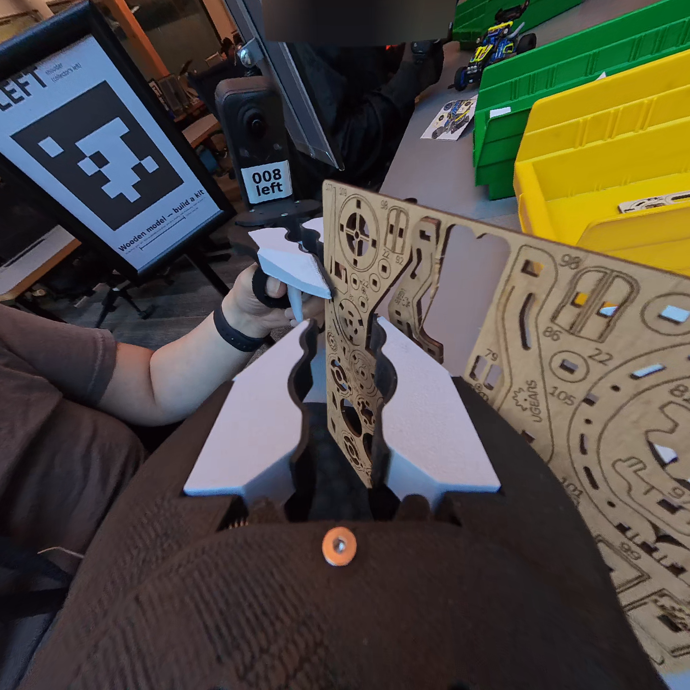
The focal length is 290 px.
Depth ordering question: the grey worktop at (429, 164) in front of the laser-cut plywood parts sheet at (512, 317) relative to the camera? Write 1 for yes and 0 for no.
0
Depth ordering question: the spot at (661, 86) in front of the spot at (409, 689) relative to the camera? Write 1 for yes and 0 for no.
0
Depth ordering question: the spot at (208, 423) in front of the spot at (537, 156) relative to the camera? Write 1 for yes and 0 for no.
1
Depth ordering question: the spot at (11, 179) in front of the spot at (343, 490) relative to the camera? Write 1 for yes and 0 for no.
0
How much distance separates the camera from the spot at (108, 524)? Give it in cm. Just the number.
5.7
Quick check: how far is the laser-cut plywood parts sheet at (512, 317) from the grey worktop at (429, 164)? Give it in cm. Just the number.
56.2
